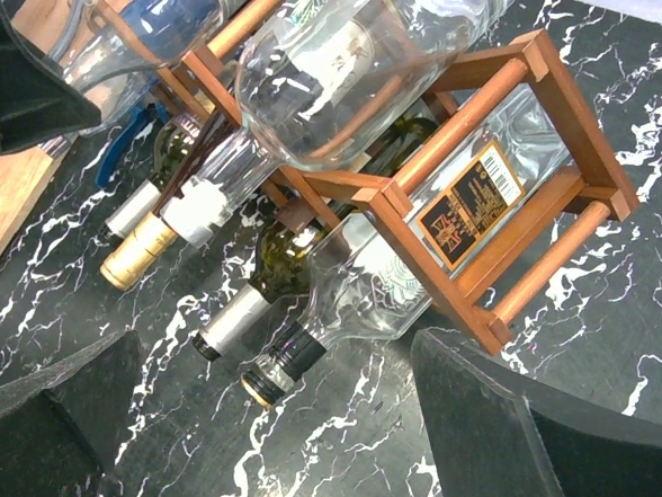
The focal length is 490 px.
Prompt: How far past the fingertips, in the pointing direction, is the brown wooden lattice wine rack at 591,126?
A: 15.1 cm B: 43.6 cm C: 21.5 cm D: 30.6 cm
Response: A

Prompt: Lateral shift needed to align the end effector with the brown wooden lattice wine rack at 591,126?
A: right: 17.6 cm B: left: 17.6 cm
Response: A

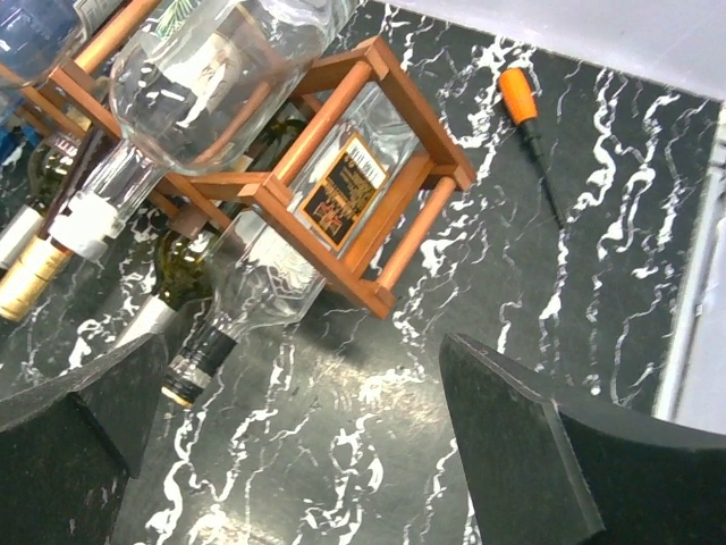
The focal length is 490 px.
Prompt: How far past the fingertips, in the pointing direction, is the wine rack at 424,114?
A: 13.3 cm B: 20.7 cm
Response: B

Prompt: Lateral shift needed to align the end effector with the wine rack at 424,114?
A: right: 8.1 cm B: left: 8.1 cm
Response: A

